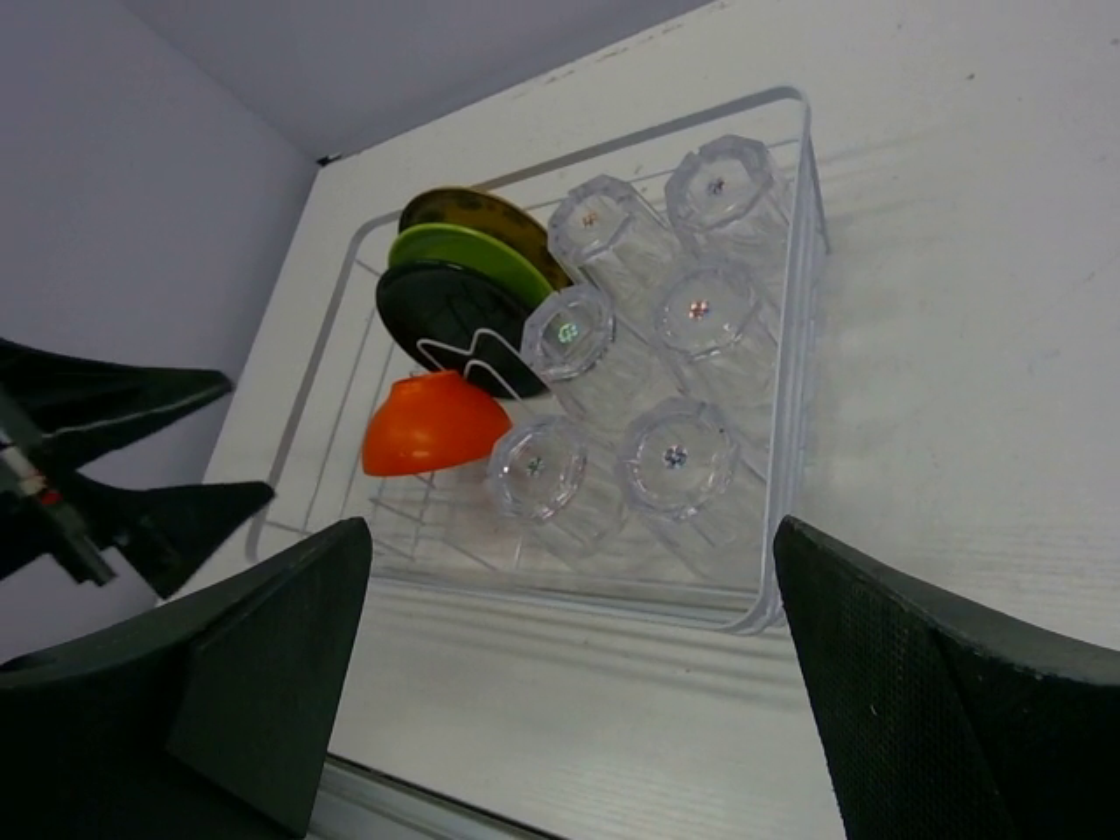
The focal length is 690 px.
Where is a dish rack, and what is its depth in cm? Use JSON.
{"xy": [441, 538], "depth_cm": 56.4}
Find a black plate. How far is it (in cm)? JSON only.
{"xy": [429, 298], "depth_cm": 49.8}
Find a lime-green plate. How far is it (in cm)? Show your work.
Location: (448, 244)
Opposite edges: (396, 238), (547, 280)
Size in the image = √((547 − 396)² + (280 − 238)²) = 157 px
Physical size ≈ 11.7 cm
Distance from the camera = focal length × physical size ÷ size in the image = 690 × 11.7 ÷ 157 = 51.4 cm
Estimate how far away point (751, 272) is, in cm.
35.9
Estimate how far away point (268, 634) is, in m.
0.101
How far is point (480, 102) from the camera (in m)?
0.798
